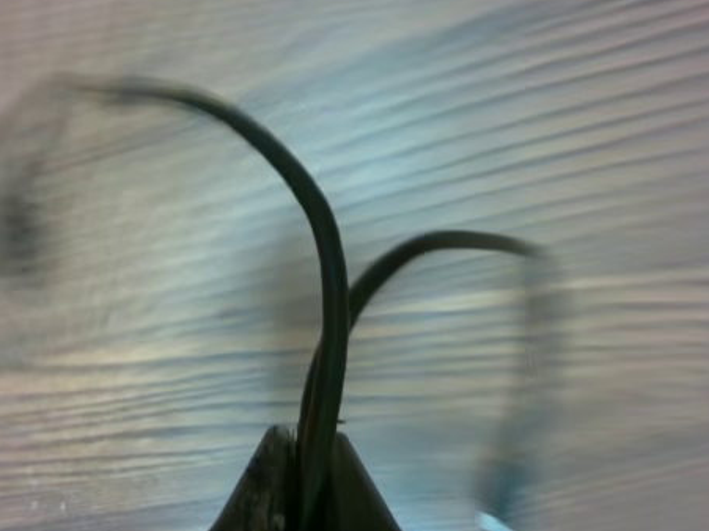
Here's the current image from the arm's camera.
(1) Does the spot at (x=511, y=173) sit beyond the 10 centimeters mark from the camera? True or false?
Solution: true
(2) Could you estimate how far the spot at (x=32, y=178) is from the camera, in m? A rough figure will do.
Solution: 0.20 meters
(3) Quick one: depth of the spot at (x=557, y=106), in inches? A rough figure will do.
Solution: 8 inches
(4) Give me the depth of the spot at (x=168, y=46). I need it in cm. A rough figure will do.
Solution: 21 centimeters
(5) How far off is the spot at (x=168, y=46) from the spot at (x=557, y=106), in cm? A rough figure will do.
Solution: 16 centimeters
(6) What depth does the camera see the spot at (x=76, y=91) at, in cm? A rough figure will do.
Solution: 20 centimeters
